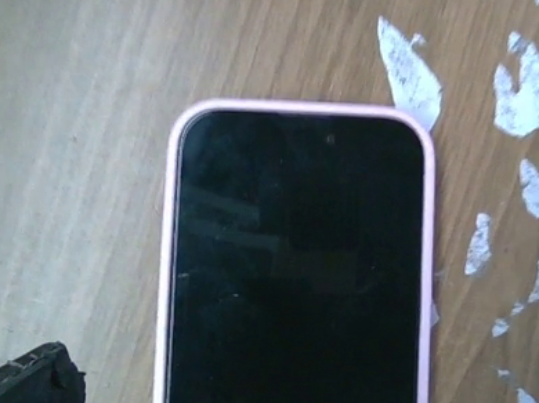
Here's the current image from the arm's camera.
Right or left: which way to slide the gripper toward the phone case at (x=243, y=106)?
left
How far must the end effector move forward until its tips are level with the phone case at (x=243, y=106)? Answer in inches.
about 3.0in
